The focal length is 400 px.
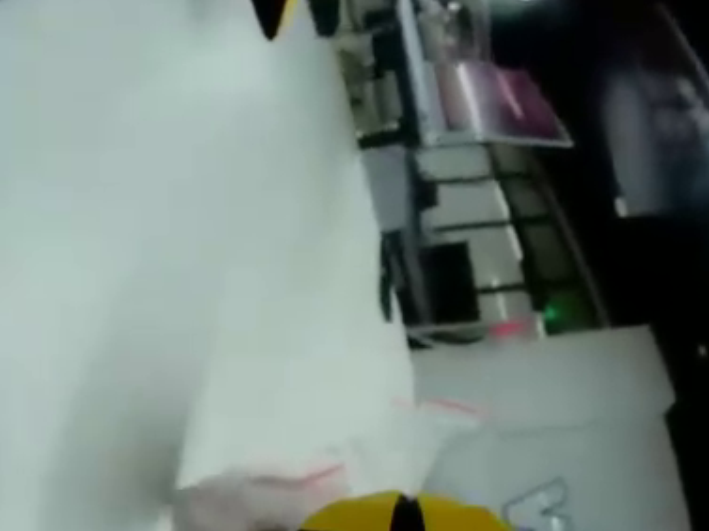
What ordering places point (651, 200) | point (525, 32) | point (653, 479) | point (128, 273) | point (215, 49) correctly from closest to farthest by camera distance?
point (128, 273) → point (215, 49) → point (651, 200) → point (653, 479) → point (525, 32)

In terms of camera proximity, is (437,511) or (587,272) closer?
(437,511)

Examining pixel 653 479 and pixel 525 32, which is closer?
pixel 653 479

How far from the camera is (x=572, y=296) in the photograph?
141.46 inches

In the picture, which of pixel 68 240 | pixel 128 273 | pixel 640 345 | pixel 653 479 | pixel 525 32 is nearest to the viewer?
pixel 68 240

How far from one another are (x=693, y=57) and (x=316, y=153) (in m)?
0.855

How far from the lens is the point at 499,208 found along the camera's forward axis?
4.552 meters

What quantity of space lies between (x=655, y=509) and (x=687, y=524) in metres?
0.336

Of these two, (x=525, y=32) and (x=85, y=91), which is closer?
(x=85, y=91)

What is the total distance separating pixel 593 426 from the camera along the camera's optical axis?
7.737ft

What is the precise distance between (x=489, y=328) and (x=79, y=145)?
2.977 metres

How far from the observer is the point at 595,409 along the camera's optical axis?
2377 millimetres

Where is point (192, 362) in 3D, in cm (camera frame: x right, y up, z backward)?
(-8.2, -4.6, -18.4)

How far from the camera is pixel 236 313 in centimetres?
23.6

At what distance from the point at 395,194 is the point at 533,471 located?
6.848 ft

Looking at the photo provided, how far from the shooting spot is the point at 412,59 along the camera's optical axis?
0.539m

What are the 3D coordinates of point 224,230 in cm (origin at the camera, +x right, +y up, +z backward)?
(-7.9, 2.2, -23.5)

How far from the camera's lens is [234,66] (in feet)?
0.845

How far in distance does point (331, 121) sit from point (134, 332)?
18.49 inches

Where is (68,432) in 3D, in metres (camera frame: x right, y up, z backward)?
(-0.099, -0.051, -0.100)

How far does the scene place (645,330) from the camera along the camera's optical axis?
264.1 centimetres

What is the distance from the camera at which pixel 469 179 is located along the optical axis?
4798mm

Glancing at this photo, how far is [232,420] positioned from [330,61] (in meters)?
0.558
